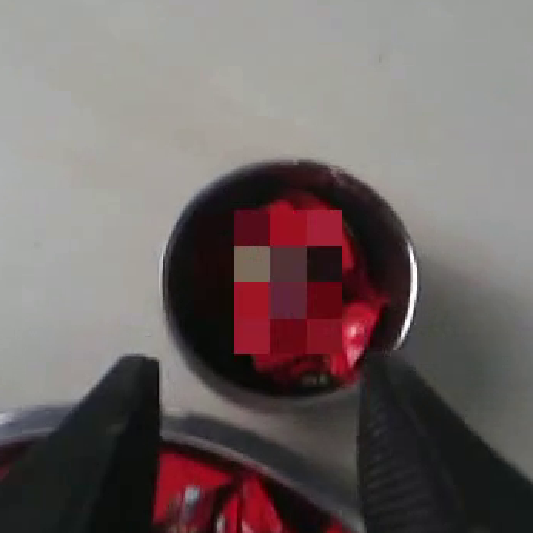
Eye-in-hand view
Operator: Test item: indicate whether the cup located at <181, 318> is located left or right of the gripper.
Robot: left
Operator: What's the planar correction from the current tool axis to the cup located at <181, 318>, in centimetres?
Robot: 2.1 to the left / 2.4 down
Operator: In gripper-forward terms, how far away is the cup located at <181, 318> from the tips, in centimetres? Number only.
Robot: 7.2
